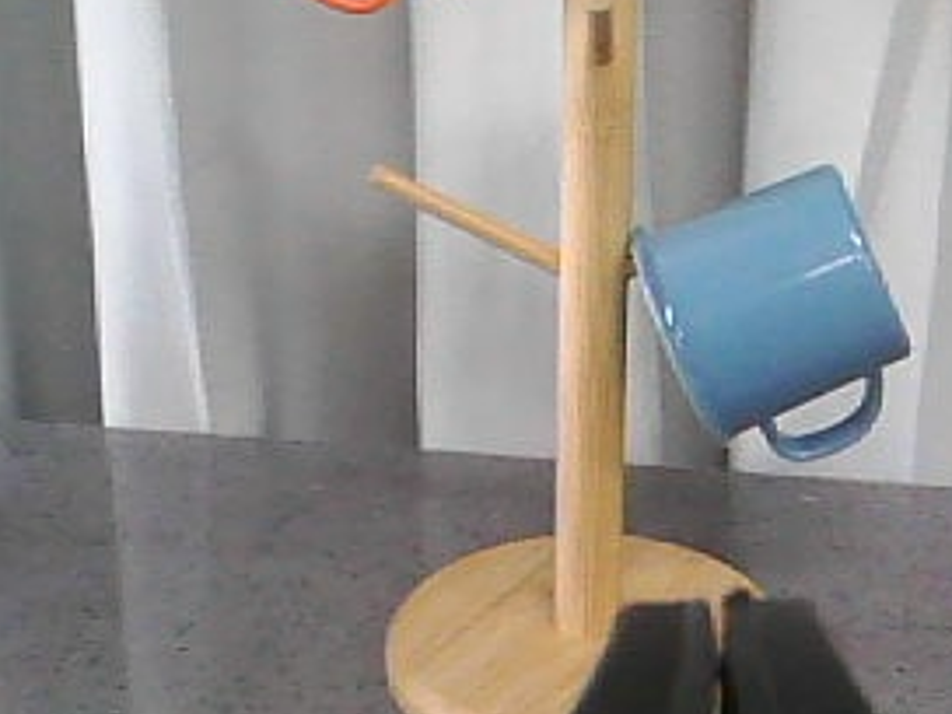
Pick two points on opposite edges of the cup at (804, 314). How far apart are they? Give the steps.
Real size ≈ 6.6 cm
Opposite edges: (676, 366), (884, 283)
Size in pixels = √((884 − 676)² + (366 − 283)²) = 224 px
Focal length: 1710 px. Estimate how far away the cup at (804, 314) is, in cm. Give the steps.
Distance from the camera = focal length × real size ÷ size in pixels = 1710 × 6.6 ÷ 224 = 50.4 cm
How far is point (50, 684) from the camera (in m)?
0.54
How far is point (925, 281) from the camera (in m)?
0.66
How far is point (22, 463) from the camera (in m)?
0.68
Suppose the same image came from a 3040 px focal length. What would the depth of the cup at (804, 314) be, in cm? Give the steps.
Distance from the camera = focal length × real size ÷ size in pixels = 3040 × 6.6 ÷ 224 = 89.6 cm
